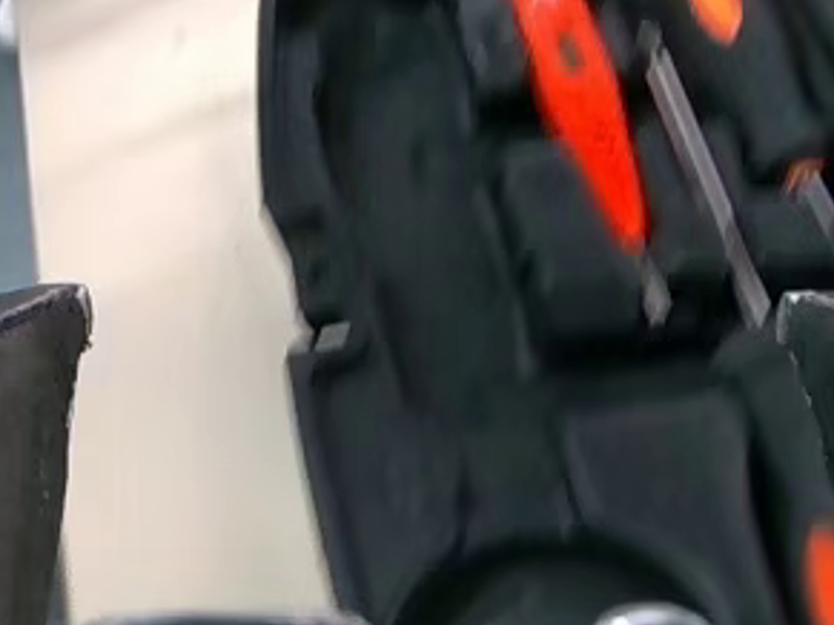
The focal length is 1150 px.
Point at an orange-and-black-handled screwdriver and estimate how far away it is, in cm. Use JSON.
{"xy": [577, 87], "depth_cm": 27.3}
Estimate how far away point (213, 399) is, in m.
0.252
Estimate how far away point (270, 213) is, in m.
0.249
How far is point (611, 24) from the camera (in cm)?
29.6
